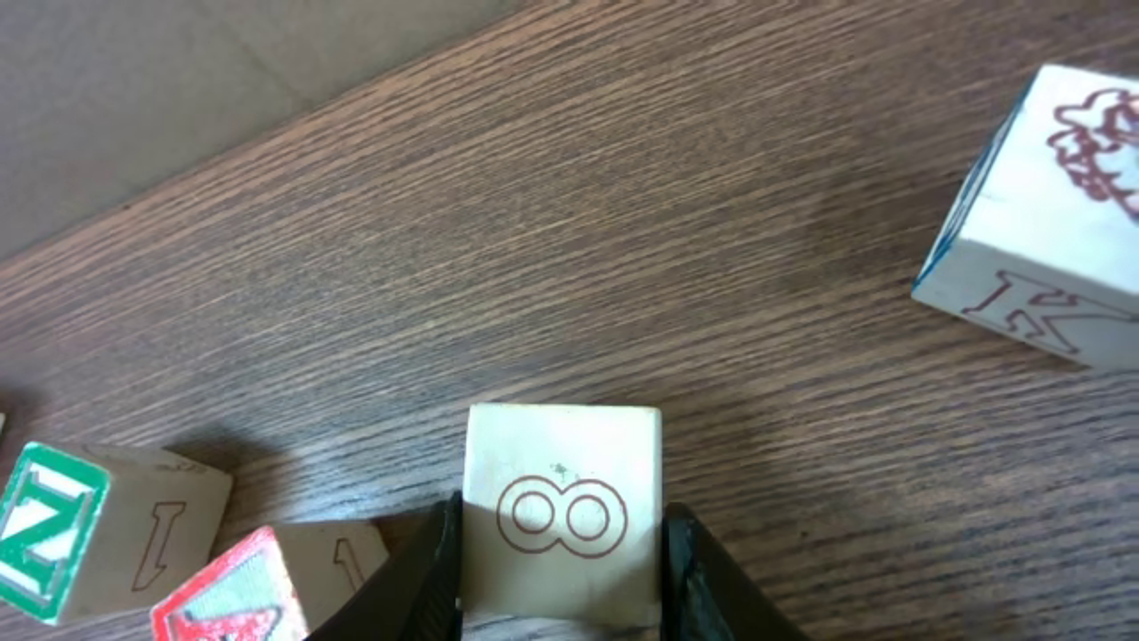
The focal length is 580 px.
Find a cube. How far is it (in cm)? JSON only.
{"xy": [561, 508], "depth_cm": 8.8}
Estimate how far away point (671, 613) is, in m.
0.083
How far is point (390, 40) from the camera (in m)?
0.158
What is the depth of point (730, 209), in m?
0.126
